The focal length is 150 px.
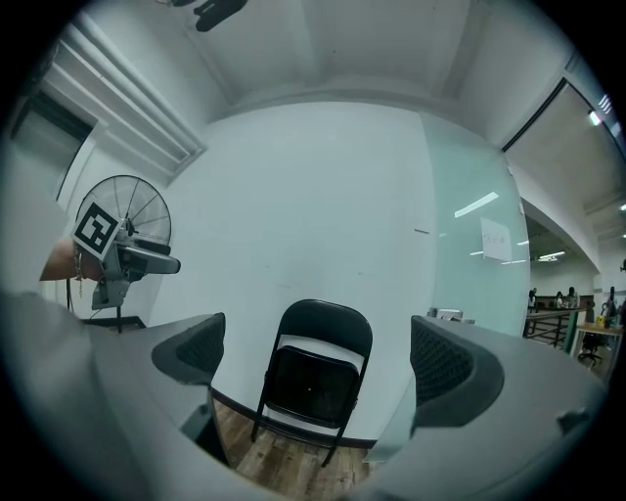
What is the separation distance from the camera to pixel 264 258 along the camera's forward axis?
0.82m

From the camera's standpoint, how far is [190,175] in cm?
115.7

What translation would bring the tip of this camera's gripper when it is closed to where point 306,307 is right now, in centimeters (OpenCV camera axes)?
(-2.0, 23.3, 58.8)

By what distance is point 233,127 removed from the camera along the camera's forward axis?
1.17 metres

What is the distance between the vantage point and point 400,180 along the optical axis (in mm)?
752

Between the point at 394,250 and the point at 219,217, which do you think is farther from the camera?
the point at 219,217

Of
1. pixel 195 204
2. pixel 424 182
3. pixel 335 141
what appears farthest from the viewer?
pixel 195 204

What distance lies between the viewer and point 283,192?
2.881ft

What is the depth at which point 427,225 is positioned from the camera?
0.68 metres

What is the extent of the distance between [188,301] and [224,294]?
0.39m

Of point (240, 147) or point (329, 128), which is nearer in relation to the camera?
point (329, 128)

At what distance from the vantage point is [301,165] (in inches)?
35.12

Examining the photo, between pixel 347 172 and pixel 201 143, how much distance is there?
5.040 feet

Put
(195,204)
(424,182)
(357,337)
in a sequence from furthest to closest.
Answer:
(195,204) → (424,182) → (357,337)

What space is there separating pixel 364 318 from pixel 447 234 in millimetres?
647

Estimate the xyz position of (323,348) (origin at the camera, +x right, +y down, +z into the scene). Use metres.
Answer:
(0.056, 0.502, 0.662)

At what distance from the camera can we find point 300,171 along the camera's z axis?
2.899ft

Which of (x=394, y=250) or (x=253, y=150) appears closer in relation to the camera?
(x=394, y=250)

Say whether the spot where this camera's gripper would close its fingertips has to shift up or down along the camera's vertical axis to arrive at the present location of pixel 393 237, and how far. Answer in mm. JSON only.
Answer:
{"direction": "up", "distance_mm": 116}

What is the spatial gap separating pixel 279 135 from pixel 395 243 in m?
1.16

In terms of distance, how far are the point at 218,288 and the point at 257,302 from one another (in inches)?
12.07

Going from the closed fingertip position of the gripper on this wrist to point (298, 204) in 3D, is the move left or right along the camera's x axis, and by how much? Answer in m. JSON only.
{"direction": "left", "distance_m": 0.071}

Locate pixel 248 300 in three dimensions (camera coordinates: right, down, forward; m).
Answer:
(-0.364, 0.297, 0.788)

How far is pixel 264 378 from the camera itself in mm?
669

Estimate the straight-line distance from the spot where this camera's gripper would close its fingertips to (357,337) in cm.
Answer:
65.0

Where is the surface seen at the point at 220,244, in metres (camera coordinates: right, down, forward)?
(-0.616, -0.035, 0.901)

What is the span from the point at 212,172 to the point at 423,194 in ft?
5.25
